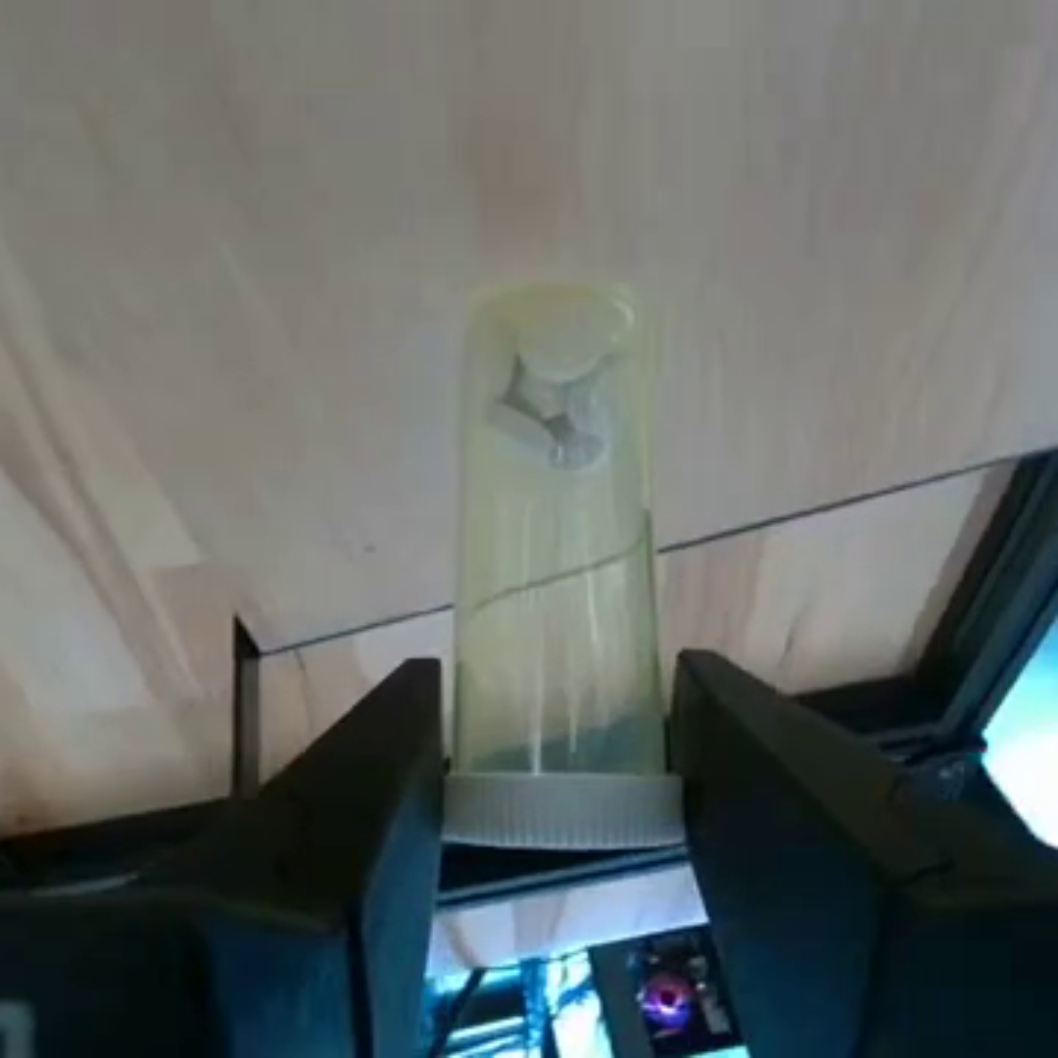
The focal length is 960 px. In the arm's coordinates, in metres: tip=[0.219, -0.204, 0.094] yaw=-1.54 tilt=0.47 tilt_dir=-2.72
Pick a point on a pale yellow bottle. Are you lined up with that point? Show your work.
Pale yellow bottle: pixel (559, 783)
Spot straight below the gripper: (548, 696)
Offset right in the picture ≈ -0.003 m
Offset up in the picture ≈ 0.006 m, ignoring height (the point only appears below the landing spot because of the viewpoint)
Picture right, in the arm's axes = (cos(yaw), sin(yaw)) = (cos(-1.54), sin(-1.54)) = (0.031, -1.000)
Picture up, in the arm's axes = (-sin(yaw), cos(yaw)) = (1.000, 0.031)
Move = offset right * picture right + offset up * picture up = -0.003 * (0.031, -1.000) + 0.006 * (1.000, 0.031) = (0.006, 0.003) m
New position = tip + move = (0.219, -0.204) + (0.006, 0.003) = (0.225, -0.201) m
Length of the move = sqrt(0.006^2 + 0.003^2) = 0.007 m
Lined up (within 0.02 m)? 0.007 < 0.02, so yes
